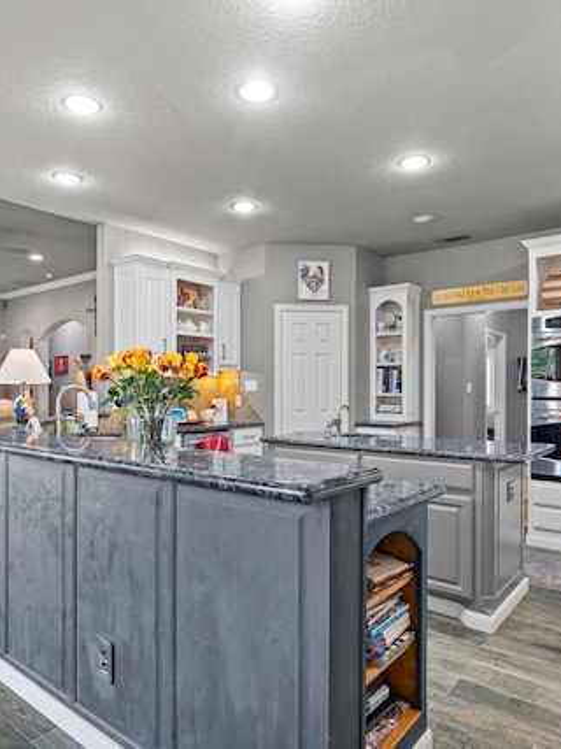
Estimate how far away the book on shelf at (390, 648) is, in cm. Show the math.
Edges: (366, 647), (414, 641)
True size: about 15.3 cm
Apparent size = sqrt((414 - 366)^2 + (647 - 641)^2) = 48 px
Focal length: about 550 px
Distance from the camera = focal length * true size / apparent size = 550 * 15.3 / 48 = 175.3 cm
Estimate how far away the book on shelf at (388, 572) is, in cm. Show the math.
Edges: (366, 566), (412, 566)
True size: about 15.1 cm
Apparent size = 412 - 366 = 46 px
Distance from the camera = focal length * true size / apparent size = 550 * 15.1 / 46 = 180.5 cm
